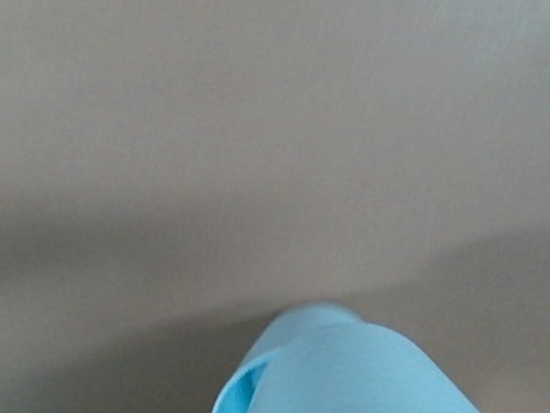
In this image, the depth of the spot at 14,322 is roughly 31.3 centimeters.
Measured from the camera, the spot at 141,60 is 29.0 centimeters away.
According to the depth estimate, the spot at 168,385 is 31.3 centimeters from the camera.
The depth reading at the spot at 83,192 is 30.1 centimeters.
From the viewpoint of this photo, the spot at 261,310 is 30.4 centimeters away.
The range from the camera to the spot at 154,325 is 30.9 centimeters.
